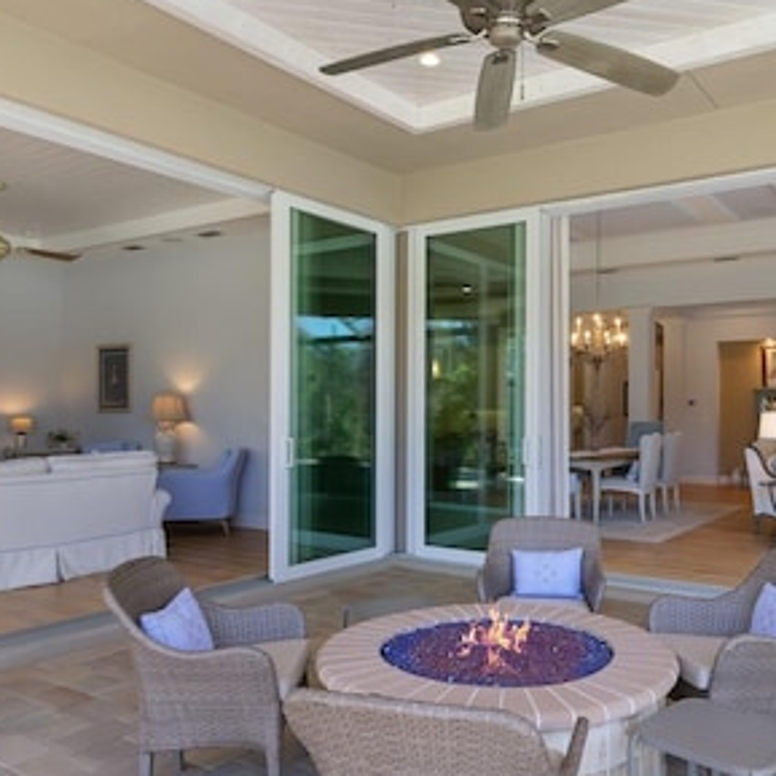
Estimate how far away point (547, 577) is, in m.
3.937
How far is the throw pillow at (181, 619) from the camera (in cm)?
291.0
